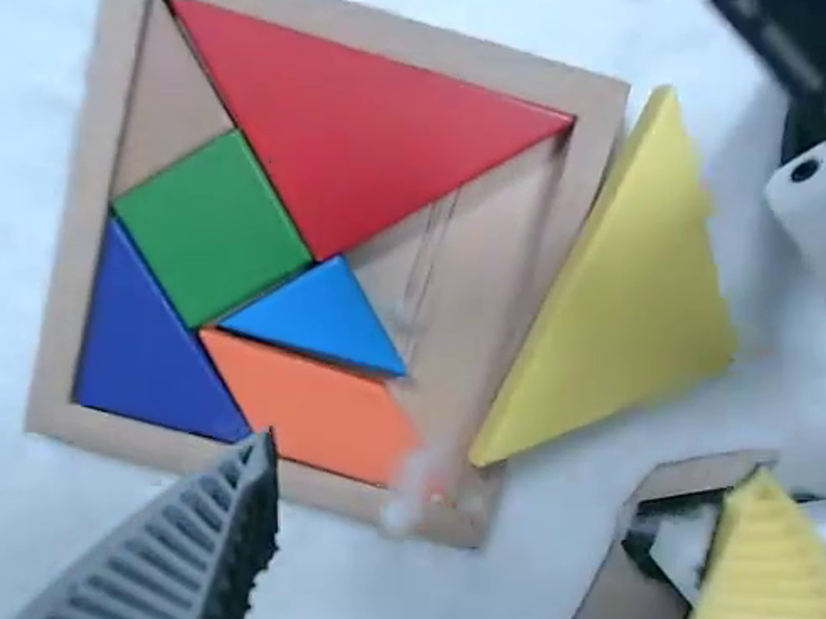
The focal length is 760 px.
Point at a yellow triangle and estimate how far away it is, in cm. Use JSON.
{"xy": [618, 308], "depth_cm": 17.6}
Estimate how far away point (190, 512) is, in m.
0.105
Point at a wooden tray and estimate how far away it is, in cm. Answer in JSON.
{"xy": [73, 243], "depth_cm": 18.2}
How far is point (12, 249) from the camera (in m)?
0.192
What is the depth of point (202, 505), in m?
0.107
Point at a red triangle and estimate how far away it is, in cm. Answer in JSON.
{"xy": [349, 113], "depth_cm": 17.4}
